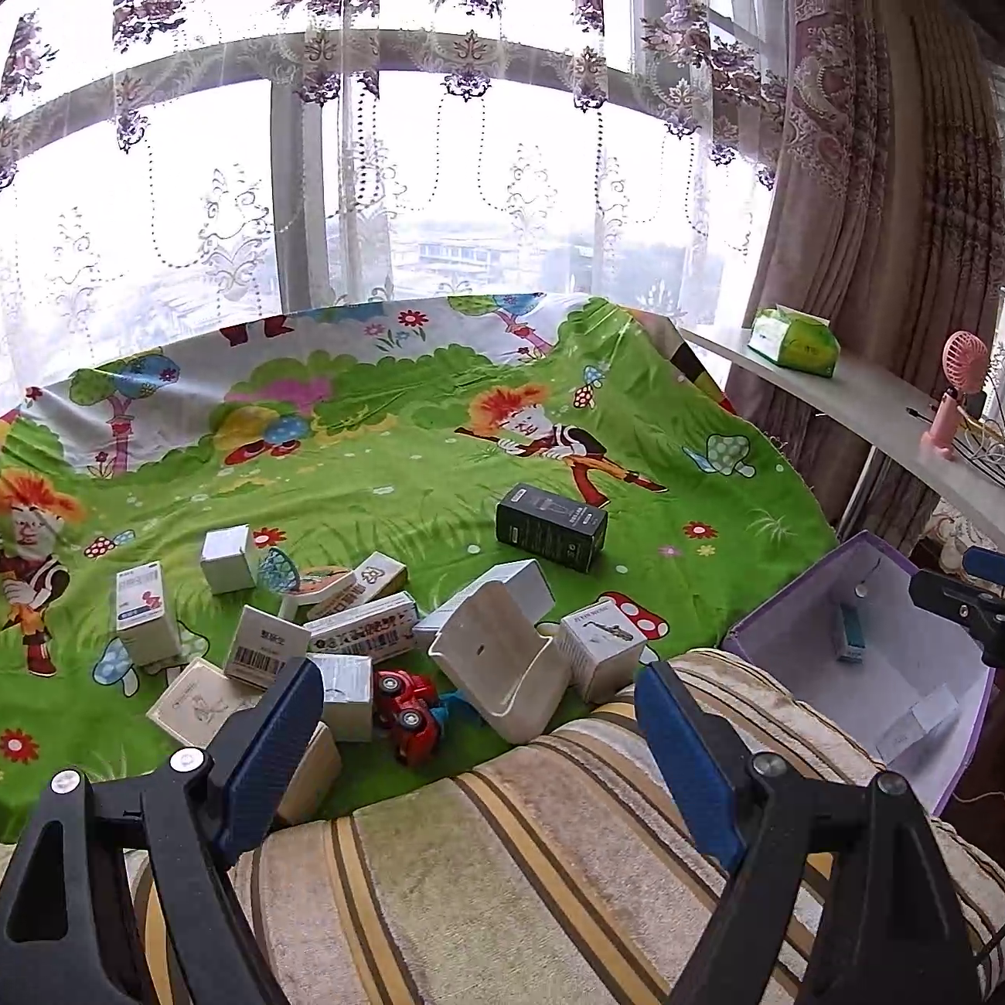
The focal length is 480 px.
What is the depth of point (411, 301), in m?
0.67
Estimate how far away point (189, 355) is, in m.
0.54
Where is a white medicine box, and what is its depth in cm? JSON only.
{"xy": [602, 647], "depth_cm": 26.6}
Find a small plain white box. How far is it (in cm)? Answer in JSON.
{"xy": [229, 553], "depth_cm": 33.4}
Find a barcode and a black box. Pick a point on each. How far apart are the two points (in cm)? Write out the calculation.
Barcode: at (250, 657), depth: about 22.4 cm
Black box: at (560, 528), depth: about 36.4 cm
Offset across the image: about 19.5 cm
Depth offset = 36.4 - 22.4 = 14.0 cm
Straight-line distance = sqrt(offset across the image^2 + depth offset^2) = sqrt(19.5^2 + 14.0^2) = 24.0 cm
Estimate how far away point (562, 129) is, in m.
0.57
